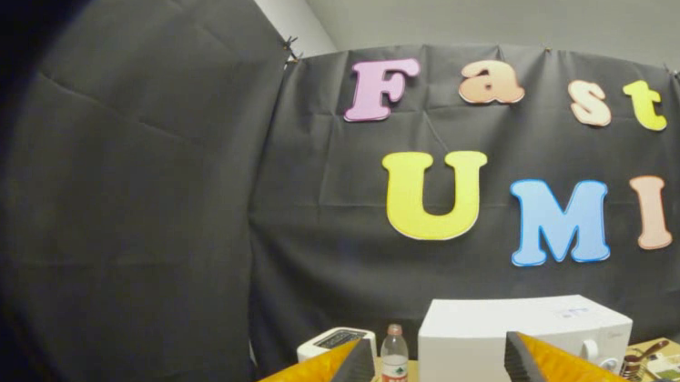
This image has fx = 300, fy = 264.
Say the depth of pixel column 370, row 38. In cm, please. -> It's 253.2 centimetres away.
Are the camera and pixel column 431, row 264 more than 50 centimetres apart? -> Yes.
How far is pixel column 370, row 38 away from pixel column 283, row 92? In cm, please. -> I get 181.2 centimetres.
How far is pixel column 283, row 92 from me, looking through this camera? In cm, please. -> Depth: 126.1 centimetres.
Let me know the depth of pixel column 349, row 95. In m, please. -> Approximately 1.191 metres.
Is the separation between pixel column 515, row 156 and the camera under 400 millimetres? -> No.
